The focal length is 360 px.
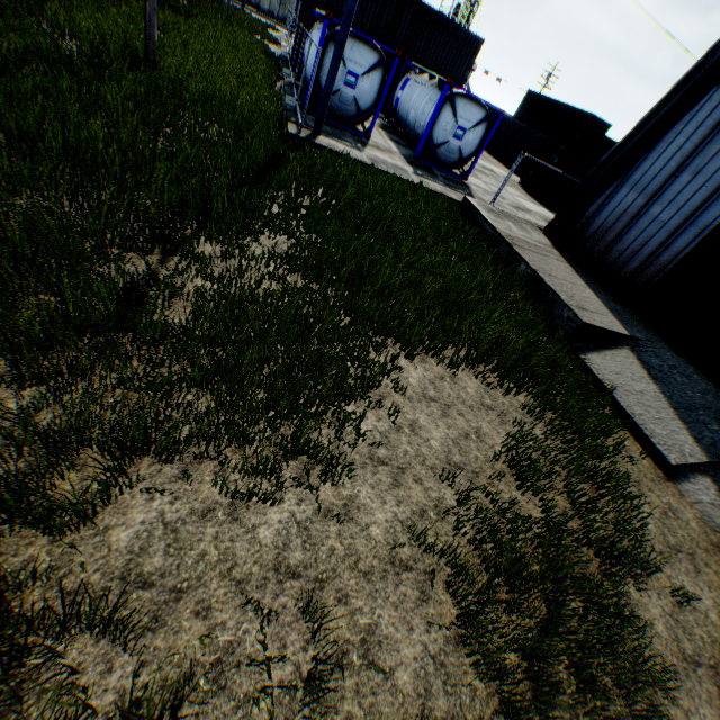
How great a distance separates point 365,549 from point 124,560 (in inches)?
70.2

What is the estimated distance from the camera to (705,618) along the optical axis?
4004 mm

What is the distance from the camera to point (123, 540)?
8.19 ft

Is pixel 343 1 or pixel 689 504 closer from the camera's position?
pixel 689 504

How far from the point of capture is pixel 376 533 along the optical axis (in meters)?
3.23

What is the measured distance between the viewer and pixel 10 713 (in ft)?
5.97

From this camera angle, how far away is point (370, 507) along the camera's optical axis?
3393mm

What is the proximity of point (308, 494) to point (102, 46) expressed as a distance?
13764mm

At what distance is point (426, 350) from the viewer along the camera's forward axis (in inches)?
219

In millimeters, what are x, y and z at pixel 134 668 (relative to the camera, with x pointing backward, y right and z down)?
(-2029, -1271, 1741)

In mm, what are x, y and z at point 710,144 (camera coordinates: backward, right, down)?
(-8883, 8647, -5316)

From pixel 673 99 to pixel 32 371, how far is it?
1481 cm

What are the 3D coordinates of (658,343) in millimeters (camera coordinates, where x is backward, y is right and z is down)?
(-8477, 7033, -384)

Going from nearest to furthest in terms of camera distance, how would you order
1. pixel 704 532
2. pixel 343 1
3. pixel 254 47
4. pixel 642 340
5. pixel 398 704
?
pixel 398 704
pixel 704 532
pixel 642 340
pixel 254 47
pixel 343 1

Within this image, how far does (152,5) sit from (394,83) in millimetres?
17471

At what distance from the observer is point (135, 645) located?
79.7 inches

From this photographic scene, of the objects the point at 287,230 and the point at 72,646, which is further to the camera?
the point at 287,230

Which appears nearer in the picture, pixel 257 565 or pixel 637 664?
pixel 257 565

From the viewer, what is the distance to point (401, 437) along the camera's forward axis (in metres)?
4.18

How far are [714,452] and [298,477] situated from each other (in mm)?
7138

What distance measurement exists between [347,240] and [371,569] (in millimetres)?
5754

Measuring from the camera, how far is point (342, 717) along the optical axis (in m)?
2.29

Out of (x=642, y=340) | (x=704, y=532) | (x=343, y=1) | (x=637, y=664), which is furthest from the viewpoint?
(x=343, y=1)
